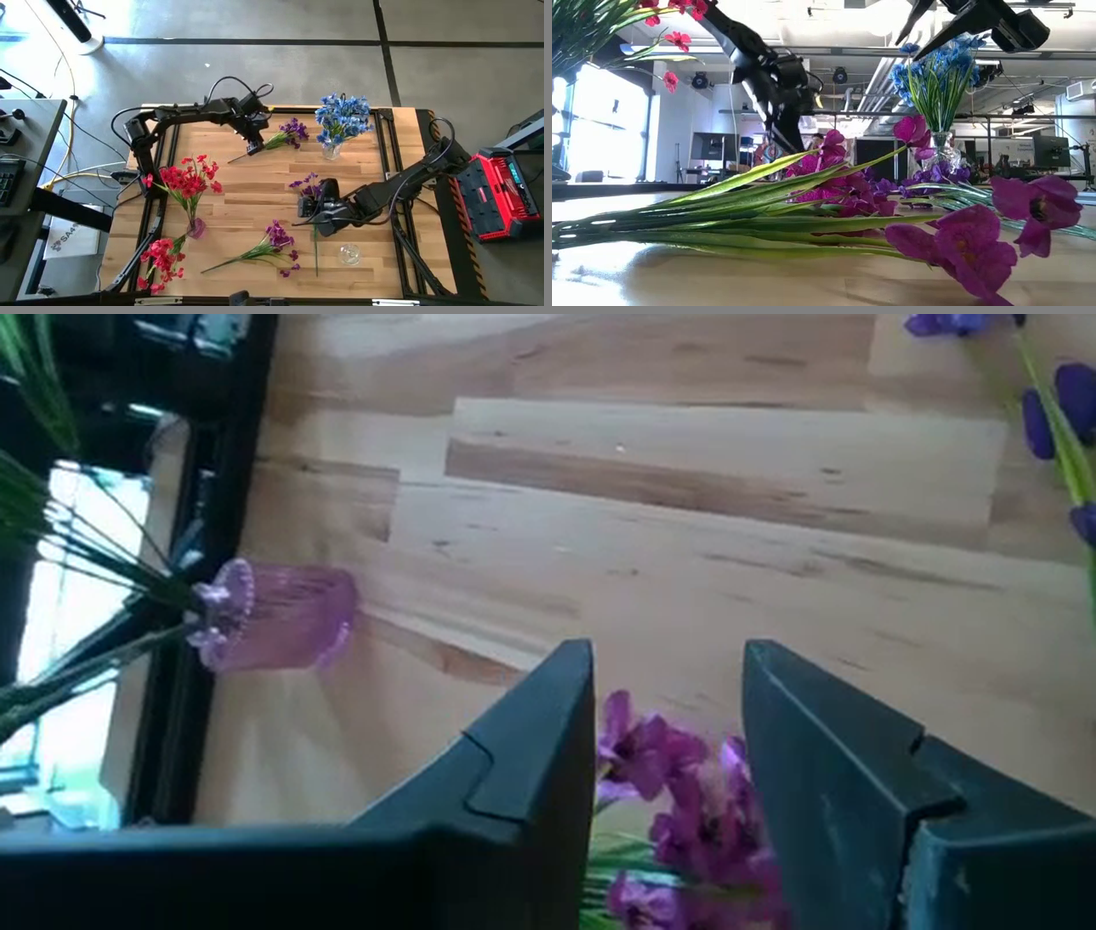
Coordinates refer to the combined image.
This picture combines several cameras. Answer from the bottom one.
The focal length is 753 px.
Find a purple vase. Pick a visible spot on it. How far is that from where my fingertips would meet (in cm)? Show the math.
Where the fingertips would meet: pixel (684, 669), depth ≈ 10.9 cm
Purple vase: pixel (280, 615), depth ≈ 42.4 cm
Forward = object depth - fingertip depth = 42.4 - 10.9 = 31.5 cm
Right of the fingertips ≈ -19.9 cm
Down from the fingertips ≈ 2.3 cm
Distance = √(forward² + right² + down²) = √(31.5² + (-19.9)² + 2.3²) = 37.3 cm
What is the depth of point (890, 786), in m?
0.065
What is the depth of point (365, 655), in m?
0.446
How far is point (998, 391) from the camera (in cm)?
24.7
